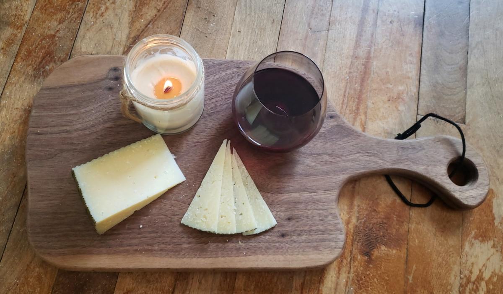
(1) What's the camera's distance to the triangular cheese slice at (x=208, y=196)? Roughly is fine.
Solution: 51cm.
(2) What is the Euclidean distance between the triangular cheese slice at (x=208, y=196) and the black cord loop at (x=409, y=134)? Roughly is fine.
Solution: Just about 22cm.
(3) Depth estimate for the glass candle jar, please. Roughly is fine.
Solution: The camera is 51cm from the glass candle jar.
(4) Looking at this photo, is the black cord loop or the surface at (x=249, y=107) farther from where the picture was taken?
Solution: The black cord loop is more distant.
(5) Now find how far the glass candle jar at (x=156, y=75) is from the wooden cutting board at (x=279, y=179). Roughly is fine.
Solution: I get 15cm.
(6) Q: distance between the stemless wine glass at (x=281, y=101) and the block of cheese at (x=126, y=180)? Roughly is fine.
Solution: ~16cm
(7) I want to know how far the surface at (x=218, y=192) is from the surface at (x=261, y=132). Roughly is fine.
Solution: Straight line: 7cm.
